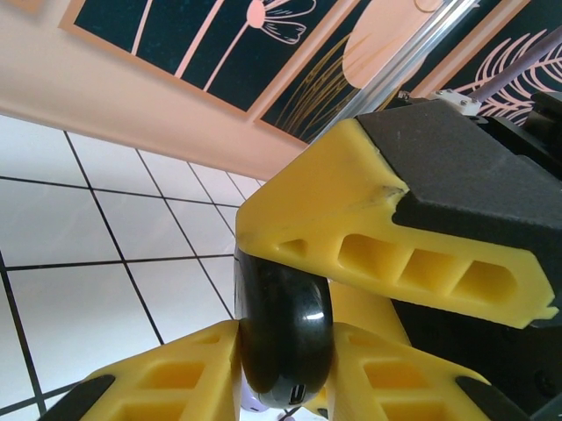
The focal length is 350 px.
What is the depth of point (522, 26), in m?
0.66
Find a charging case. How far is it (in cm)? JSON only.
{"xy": [285, 343], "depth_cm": 7.4}
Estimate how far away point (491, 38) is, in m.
0.69
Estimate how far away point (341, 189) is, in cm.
6.9
